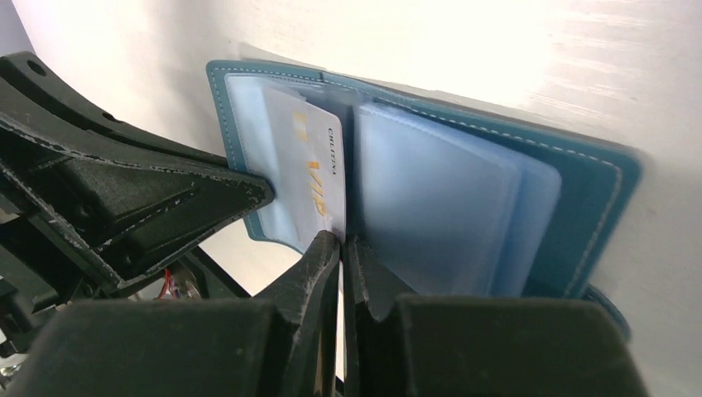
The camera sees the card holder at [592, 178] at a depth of 0.083 metres.
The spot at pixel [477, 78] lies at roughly 0.096 metres from the camera.
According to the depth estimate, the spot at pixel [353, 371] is 0.081 metres from the camera.
